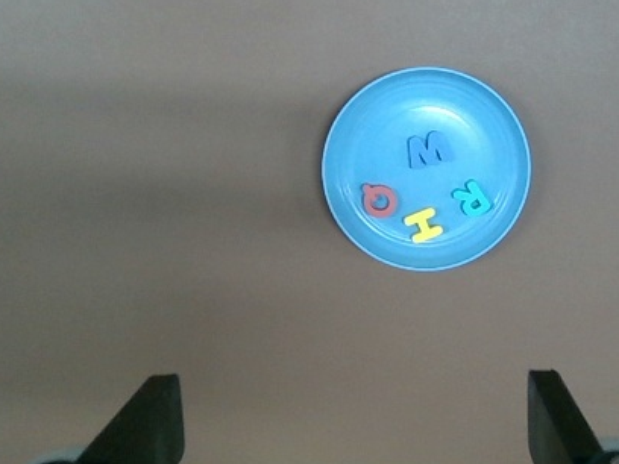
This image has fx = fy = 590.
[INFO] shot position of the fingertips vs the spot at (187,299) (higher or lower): lower
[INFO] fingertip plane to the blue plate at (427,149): 41.1 centimeters
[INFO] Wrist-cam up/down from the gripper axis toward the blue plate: up
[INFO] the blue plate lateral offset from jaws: 4.6 centimeters to the right
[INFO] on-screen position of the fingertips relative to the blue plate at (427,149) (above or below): below
